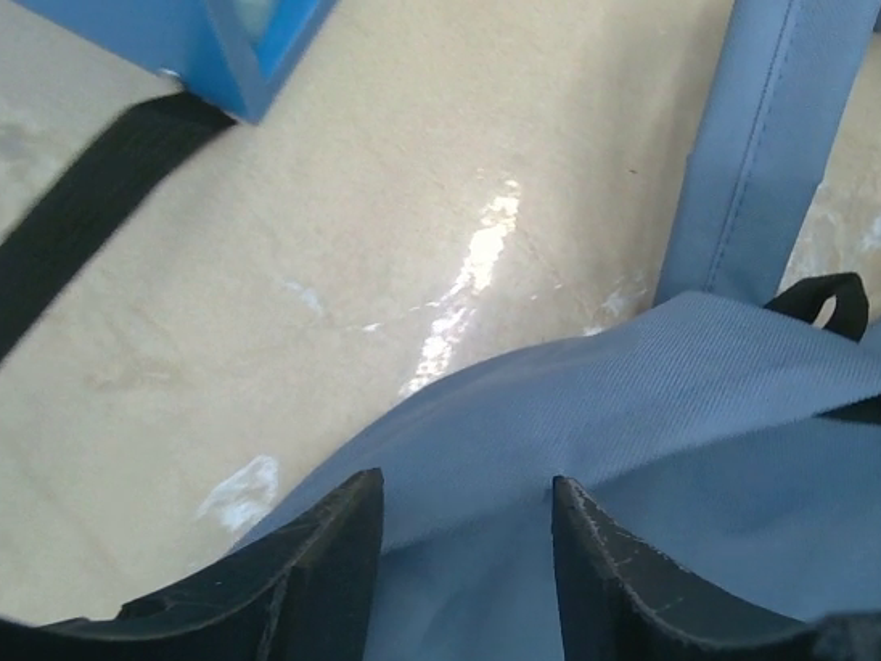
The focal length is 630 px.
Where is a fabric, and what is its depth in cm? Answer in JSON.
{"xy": [791, 52], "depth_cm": 19.0}
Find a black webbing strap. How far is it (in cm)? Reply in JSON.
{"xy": [159, 132], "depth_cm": 24.6}
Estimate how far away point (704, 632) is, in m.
0.066
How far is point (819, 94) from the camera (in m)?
0.194
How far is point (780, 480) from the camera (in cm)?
25.6
